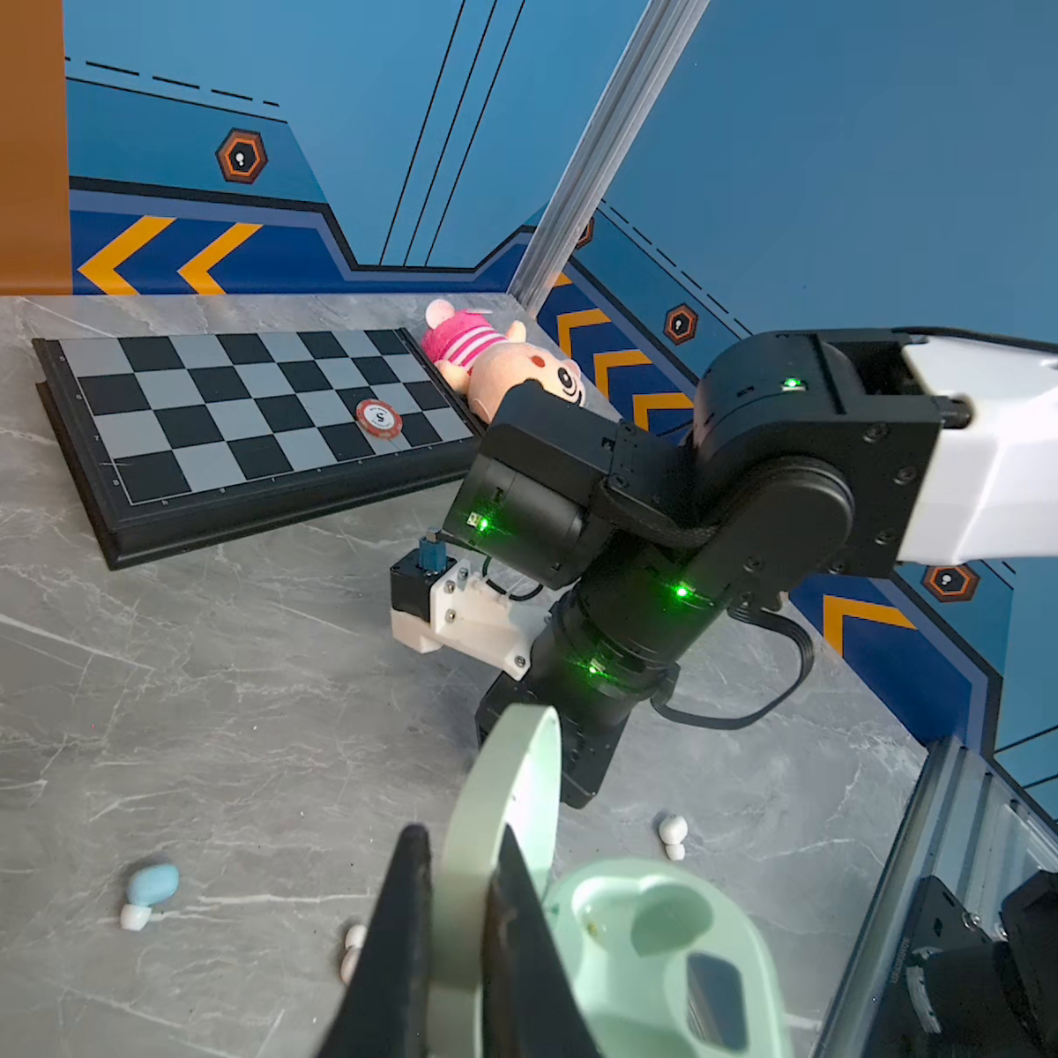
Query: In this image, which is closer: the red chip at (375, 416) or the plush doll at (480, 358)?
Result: red chip
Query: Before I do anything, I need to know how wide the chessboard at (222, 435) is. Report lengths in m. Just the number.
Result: 0.159
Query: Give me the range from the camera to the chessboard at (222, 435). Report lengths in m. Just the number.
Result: 0.414
